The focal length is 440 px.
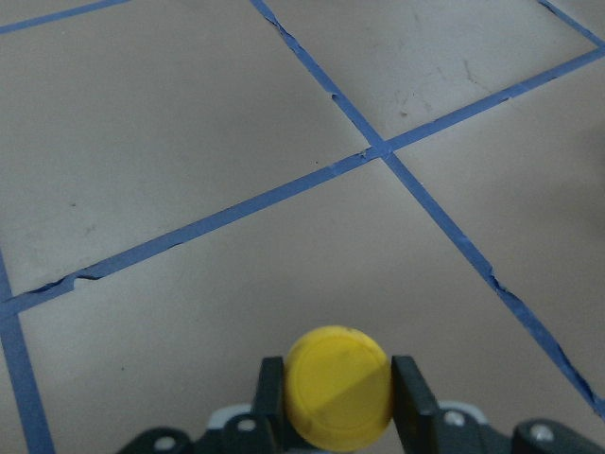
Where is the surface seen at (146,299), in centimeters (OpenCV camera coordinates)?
(-8.4, 3.9, 23.4)

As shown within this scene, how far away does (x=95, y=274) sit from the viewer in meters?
0.240

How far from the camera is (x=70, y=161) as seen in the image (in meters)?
0.280

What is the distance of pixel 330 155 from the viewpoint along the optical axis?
29.4 cm

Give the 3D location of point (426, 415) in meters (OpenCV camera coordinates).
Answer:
(0.032, 0.050, 0.116)

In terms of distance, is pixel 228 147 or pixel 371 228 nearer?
pixel 371 228

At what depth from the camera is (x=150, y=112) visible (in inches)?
12.03

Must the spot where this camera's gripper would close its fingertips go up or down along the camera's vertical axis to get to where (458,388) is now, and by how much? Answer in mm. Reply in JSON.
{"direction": "down", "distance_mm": 23}

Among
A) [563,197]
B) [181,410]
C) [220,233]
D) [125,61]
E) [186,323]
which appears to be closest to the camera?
[181,410]

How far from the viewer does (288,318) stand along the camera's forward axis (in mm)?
233

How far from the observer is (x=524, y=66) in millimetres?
353

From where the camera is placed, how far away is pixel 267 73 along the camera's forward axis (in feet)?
1.091

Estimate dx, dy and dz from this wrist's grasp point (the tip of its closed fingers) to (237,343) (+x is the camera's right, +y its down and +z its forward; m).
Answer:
(-0.046, 0.002, 0.065)

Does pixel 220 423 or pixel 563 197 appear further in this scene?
pixel 563 197

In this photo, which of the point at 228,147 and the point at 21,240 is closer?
the point at 21,240

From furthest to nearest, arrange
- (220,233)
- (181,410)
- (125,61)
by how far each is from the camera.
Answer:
1. (125,61)
2. (220,233)
3. (181,410)

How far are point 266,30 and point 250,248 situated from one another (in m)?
0.202

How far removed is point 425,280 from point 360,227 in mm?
49

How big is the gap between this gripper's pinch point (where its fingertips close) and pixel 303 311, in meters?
0.077

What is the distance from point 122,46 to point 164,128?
0.095 meters

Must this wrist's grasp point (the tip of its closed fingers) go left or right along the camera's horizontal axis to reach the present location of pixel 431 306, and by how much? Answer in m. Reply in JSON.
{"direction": "right", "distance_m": 0.058}

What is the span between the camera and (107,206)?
26.3 cm

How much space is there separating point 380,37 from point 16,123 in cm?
27.9

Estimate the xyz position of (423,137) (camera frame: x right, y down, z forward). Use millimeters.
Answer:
(82, -62, 306)

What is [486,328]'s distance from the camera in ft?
0.773

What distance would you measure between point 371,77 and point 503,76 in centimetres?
10.6

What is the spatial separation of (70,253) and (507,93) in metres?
0.321
